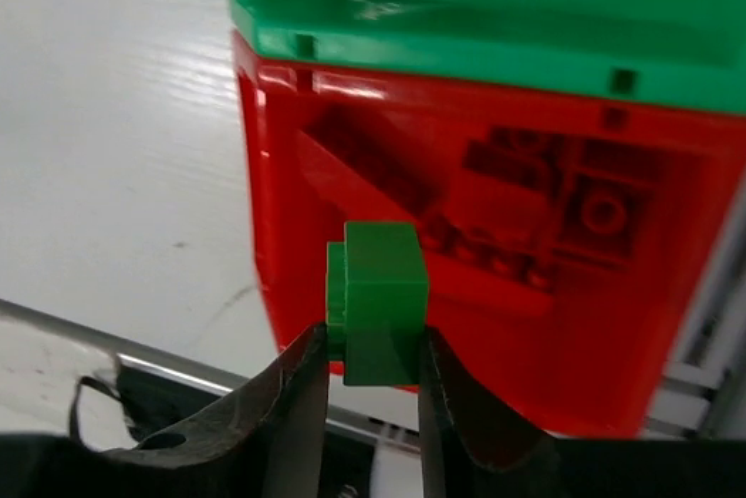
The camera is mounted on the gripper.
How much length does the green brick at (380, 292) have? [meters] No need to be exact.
Probably 0.04 m.
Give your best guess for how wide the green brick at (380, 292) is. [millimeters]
That'd be about 24 mm.
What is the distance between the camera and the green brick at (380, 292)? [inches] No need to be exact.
That's 5 in.
